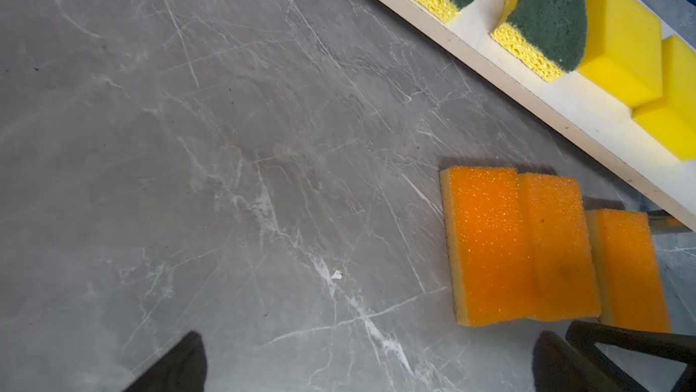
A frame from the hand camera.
(1) does the gripper need to shift left to line up with the orange sponge @ column 493, row 272
Solution: no
(2) What's the lateral misalignment of the orange-topped sponge @ column 624, row 256 relative to the jaws? A rough figure will do.
Solution: 10 in to the right
(3) What is the remaining forward travel for the fingers to reach the orange-topped sponge @ column 624, row 256? A rough figure will do.
Solution: ~7 in
(4) After a 10 in push forward along its pointing axis, is the end effector still shy of the orange sponge @ column 493, row 272?
Solution: no
